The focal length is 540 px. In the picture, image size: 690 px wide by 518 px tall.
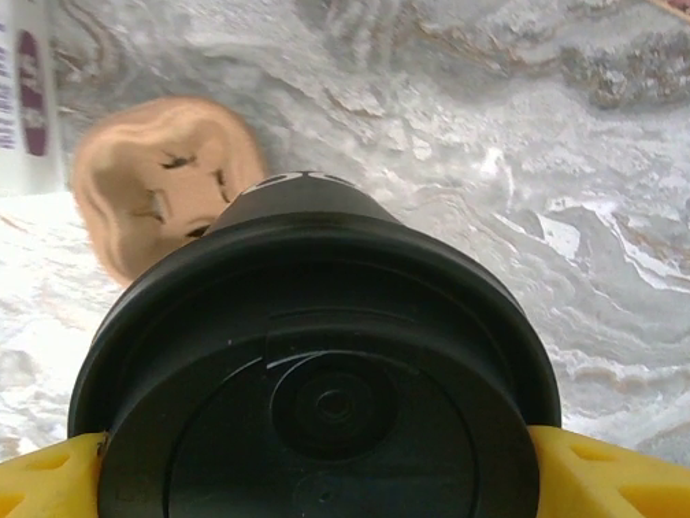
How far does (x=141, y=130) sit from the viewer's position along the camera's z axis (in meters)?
0.287

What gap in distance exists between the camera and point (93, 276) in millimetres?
360

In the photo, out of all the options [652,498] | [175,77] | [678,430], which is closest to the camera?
[652,498]

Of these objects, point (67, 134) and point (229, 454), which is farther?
point (67, 134)

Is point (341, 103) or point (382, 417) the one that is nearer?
point (382, 417)

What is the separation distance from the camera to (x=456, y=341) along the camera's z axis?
0.079 meters

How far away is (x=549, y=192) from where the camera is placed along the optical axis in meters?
0.359

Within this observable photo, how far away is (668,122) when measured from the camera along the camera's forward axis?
0.354 meters

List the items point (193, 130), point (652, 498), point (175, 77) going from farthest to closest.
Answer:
point (175, 77)
point (193, 130)
point (652, 498)

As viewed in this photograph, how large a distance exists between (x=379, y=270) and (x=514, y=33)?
311 millimetres

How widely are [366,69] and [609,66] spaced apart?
0.154 m

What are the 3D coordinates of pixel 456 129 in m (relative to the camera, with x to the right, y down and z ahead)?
(0.072, -0.084, 0.351)

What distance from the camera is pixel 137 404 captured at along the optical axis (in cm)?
7.4

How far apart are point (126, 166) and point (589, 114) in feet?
0.960

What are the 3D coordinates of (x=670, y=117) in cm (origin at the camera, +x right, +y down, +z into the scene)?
(20.8, -9.1, 35.3)

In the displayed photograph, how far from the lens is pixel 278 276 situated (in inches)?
3.29

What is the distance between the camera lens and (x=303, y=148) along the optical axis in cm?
35.0

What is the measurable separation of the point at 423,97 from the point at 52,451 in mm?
312

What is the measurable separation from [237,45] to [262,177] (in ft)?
0.341

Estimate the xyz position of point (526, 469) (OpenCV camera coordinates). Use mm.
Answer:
(28, 33, 85)

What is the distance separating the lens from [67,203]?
1.151ft

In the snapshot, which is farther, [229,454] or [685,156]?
[685,156]

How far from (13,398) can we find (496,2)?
428mm
